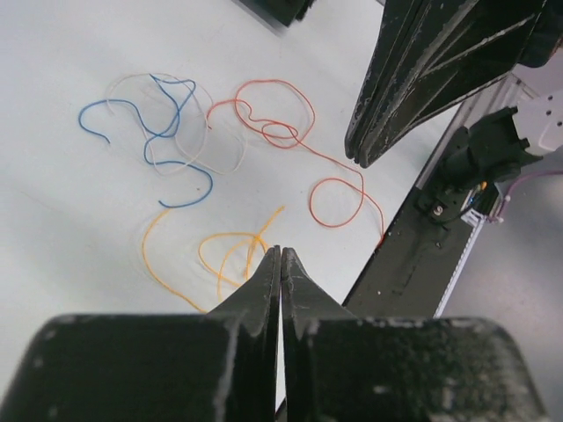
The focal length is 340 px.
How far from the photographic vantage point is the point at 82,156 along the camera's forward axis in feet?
1.419

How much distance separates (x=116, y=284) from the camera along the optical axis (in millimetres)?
399

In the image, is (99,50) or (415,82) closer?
(415,82)

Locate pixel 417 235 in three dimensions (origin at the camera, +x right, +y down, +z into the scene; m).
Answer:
(0.205, 0.033, 0.529)

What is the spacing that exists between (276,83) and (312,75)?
6.8 centimetres

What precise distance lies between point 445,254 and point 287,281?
0.497 meters

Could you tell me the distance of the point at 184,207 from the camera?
1.469ft

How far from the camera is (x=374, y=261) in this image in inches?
19.55

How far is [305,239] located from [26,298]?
0.334m

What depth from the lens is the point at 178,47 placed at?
20.37 inches

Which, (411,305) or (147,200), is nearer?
(147,200)

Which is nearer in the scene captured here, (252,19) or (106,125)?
(106,125)

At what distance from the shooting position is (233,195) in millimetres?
470

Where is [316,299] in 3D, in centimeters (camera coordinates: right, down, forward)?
(0.8, 2.2, 9.0)

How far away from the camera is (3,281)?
37.0 cm

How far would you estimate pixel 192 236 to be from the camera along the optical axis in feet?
1.440

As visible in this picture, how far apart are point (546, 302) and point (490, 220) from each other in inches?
6.33

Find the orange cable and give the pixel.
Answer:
(225,254)
